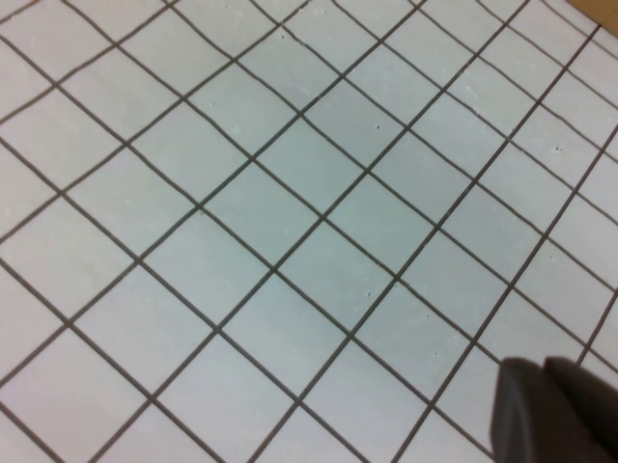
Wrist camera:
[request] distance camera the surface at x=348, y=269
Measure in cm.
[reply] Estimated at 28.7 cm.
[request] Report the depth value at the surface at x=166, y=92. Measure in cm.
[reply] It's 30.5 cm away.
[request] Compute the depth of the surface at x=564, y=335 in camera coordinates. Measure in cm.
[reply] I'd say 29.8 cm.
